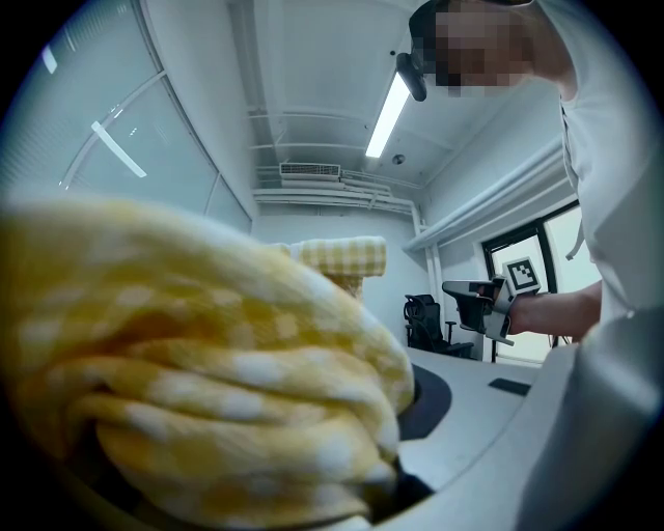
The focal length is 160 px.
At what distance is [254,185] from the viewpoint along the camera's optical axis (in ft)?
7.73

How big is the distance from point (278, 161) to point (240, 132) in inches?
35.62

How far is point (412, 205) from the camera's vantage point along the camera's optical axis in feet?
8.66

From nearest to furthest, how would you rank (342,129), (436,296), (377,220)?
(342,129) < (436,296) < (377,220)

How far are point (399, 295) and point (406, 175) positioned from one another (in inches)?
92.96

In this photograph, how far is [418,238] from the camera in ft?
8.05

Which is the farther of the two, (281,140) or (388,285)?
(388,285)

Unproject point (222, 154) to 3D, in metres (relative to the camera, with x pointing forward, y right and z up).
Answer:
(1.308, -1.221, 1.230)

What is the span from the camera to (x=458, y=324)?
6.584ft

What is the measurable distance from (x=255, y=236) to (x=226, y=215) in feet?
3.34

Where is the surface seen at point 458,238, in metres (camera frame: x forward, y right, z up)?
(2.133, 2.030, 0.435)

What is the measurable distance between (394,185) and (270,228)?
2564 mm

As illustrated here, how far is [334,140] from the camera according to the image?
2135 mm

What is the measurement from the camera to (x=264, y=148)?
223.5 cm

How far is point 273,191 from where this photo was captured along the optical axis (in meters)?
2.34

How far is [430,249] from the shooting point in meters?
2.61

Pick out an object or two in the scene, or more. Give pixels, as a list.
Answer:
- cloth (206,393)

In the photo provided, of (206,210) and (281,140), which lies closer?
(206,210)
